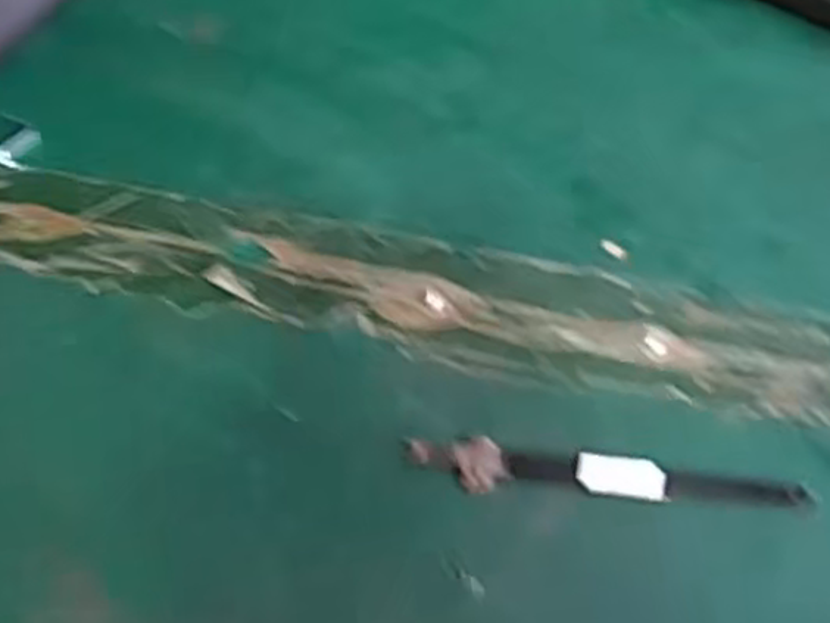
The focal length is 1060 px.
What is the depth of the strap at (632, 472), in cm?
46.6
